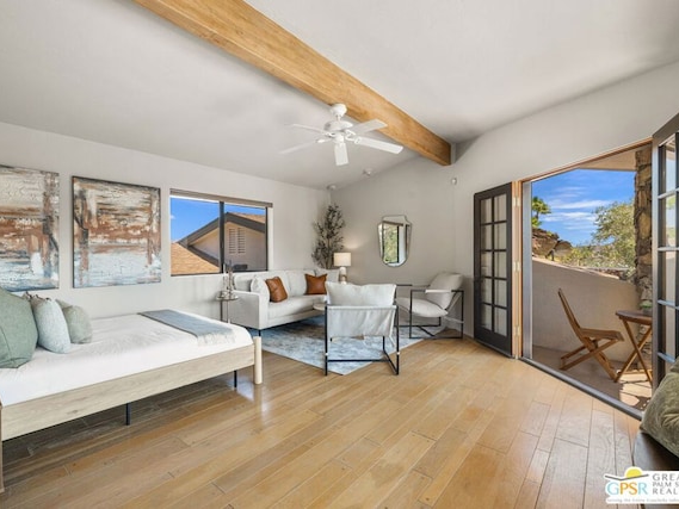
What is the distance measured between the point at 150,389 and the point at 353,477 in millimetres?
1565

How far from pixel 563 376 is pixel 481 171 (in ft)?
8.79

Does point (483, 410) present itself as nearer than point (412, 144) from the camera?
Yes

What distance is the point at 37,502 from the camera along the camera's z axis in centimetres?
160

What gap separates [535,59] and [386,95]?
137 centimetres

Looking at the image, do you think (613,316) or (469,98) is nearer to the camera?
(469,98)

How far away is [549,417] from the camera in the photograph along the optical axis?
8.19ft

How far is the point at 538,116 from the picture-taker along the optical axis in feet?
11.9

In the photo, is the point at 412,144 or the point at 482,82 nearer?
the point at 482,82

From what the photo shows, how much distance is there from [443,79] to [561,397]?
3.05 metres

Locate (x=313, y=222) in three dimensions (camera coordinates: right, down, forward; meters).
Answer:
(-0.53, -0.65, 6.47)

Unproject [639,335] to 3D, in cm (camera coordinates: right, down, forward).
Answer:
(373, 101, 412)

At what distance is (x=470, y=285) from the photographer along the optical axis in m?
4.79

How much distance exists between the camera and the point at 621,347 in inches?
166

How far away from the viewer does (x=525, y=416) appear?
2503 mm

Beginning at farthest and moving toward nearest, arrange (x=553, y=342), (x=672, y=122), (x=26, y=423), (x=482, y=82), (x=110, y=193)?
(x=553, y=342) > (x=110, y=193) > (x=482, y=82) > (x=672, y=122) > (x=26, y=423)

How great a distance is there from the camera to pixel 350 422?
2382mm

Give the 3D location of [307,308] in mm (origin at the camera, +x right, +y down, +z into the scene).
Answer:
(-524, 864, 5188)

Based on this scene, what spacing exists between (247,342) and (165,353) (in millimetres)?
709

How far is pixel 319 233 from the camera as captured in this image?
657 centimetres

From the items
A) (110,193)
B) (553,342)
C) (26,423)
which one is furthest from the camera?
(553,342)

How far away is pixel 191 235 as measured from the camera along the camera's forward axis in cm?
486

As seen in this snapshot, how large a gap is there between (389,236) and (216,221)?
3.01 meters
